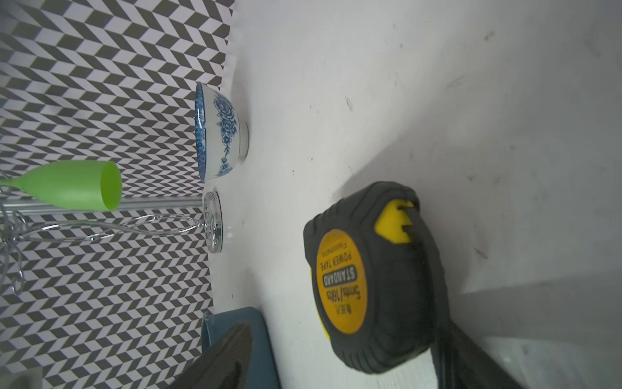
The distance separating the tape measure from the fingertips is 34 mm.
